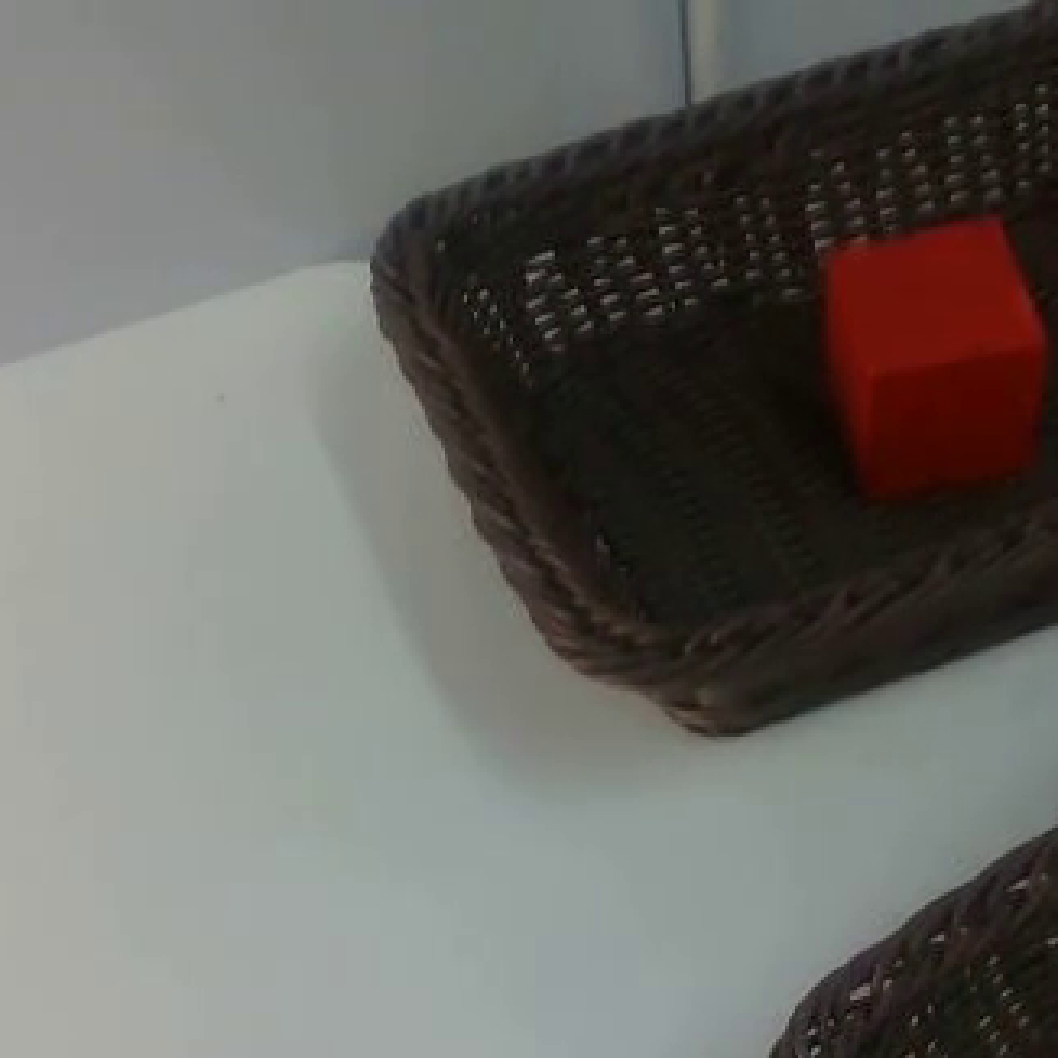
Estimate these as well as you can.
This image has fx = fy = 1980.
Measured across, the red cube comes to 5.9 cm.
As far as I can tell, the red cube is 52.6 cm from the camera.
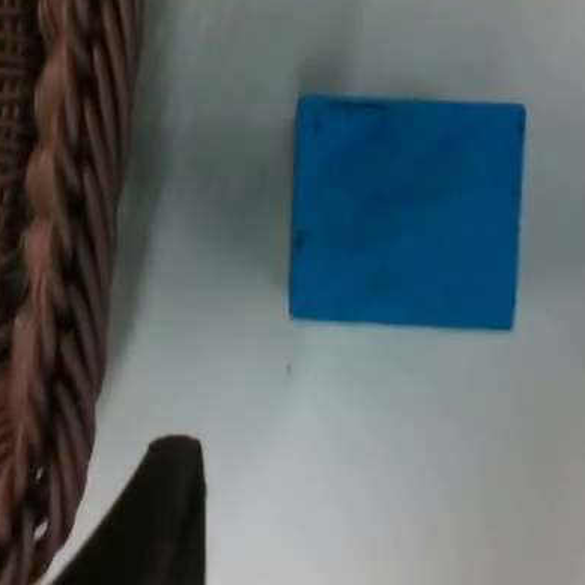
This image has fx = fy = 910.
Measured across, the blue cube comes to 4.9 cm.
As far as I can tell, the blue cube is 19.9 cm from the camera.
